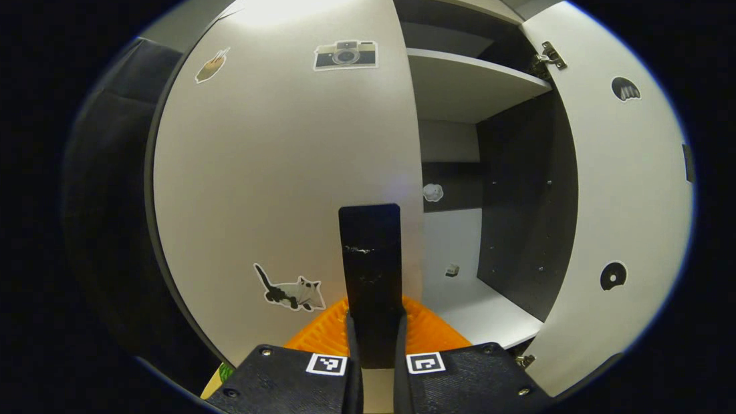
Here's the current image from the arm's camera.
> Quick check: how far is the spot at pixel (533, 167) from the spot at pixel (368, 339) (mm)?
347 mm or so.
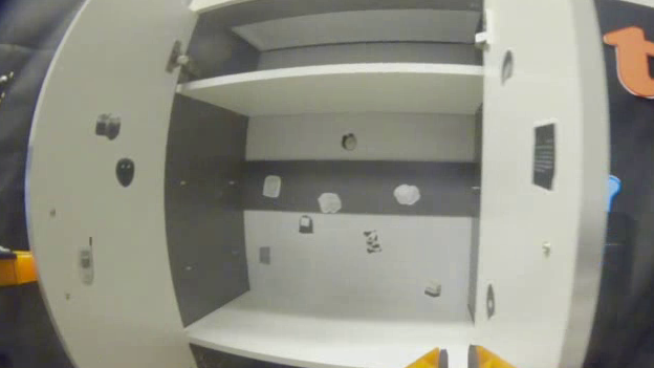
> Quick check: how far is the spot at pixel (233, 331) from the spot at pixel (625, 276) (mm)?
900 mm or so.
